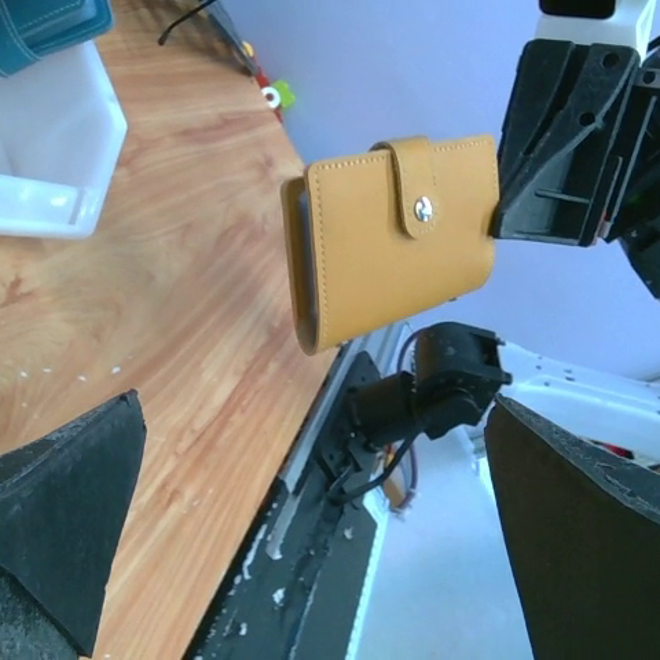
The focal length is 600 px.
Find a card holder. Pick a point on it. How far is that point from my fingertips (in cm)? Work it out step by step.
Where the fingertips would meet: at (314, 405), depth ≈ 14.9 cm
Card holder: at (388, 209), depth ≈ 24.2 cm
Forward = object depth - fingertip depth = 24.2 - 14.9 = 9.3 cm
Right of the fingertips ≈ 2.9 cm
Down from the fingertips ≈ -6.9 cm
Distance = sqrt(forward^2 + right^2 + down^2) = sqrt(9.3^2 + 2.9^2 + (-6.9)^2) = 11.9 cm
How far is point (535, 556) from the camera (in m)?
0.11
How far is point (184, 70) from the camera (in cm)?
57.3
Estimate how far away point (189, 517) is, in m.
0.35
